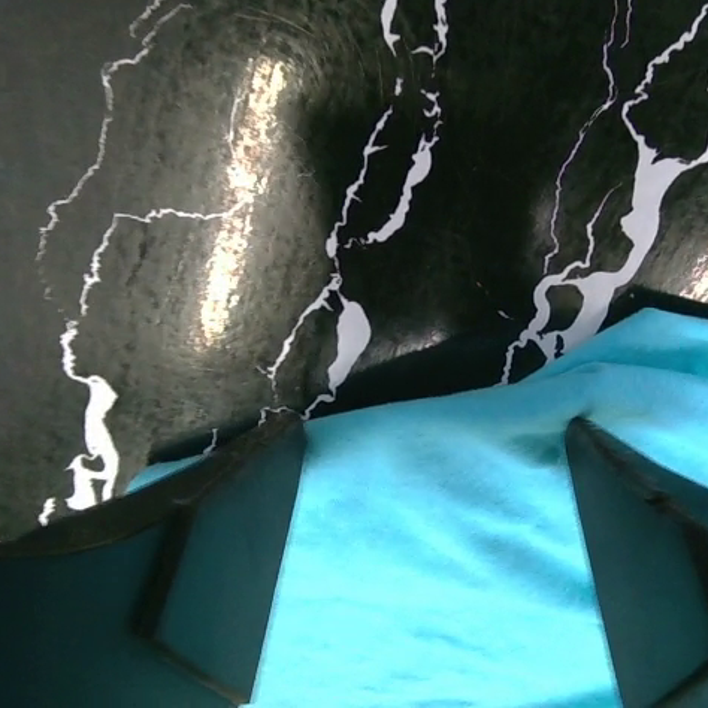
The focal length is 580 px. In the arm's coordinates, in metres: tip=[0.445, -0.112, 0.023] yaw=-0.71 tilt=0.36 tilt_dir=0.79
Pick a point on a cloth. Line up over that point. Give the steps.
Cloth: at (435, 584)
Spot straight below the gripper: (435, 430)
Gap right in the image ~ 0.000 m
Gap up in the image ~ -0.058 m
Image right, in the arm's axes = (cos(yaw), sin(yaw)) = (cos(-0.71), sin(-0.71)) = (0.758, -0.652)
Image up, in the arm's axes = (-sin(yaw), cos(yaw)) = (0.652, 0.758)
Move = gap right * image right + gap up * image up = 0.000 * (0.758, -0.652) + (-0.058) * (0.652, 0.758) = (-0.038, -0.044) m
Goal = tip + move = (0.445, -0.112) + (-0.038, -0.044) = (0.407, -0.156) m
Length of the move = sqrt((-0.038)**2 + (-0.044)**2) = 0.058 m
Already lined up (within 0.02 m)? 0.058 >= 0.02, so no
